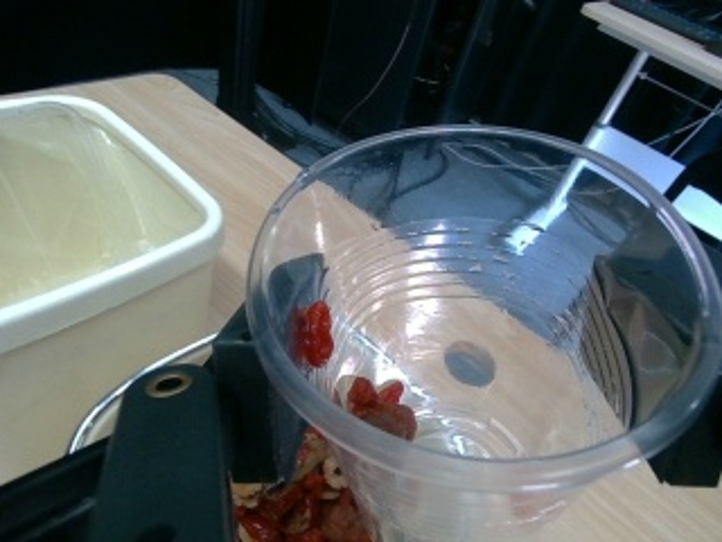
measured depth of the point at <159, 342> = 28.6 centimeters.
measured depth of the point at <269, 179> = 55.6 centimeters.
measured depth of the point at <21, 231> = 34.9 centimeters.
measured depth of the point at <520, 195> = 12.2 centimeters.
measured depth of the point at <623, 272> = 9.4 centimeters.
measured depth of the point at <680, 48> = 111.6 centimeters.
